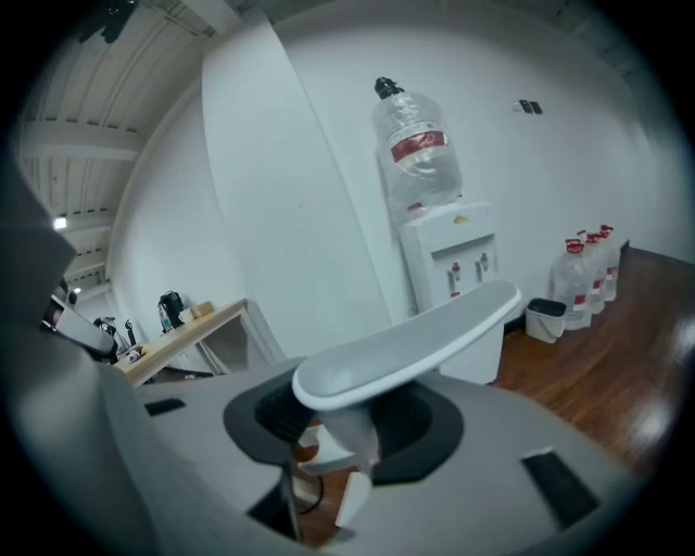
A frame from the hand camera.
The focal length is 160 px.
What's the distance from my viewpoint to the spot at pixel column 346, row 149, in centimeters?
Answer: It's 67 cm away.
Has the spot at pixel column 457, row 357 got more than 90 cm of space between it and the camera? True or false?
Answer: False.
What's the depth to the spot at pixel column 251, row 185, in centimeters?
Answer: It's about 55 cm away.
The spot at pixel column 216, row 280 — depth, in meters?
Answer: It's 1.00 m away.
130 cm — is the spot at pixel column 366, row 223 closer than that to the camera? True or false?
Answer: True.
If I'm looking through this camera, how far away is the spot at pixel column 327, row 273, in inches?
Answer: Looks like 23 in.
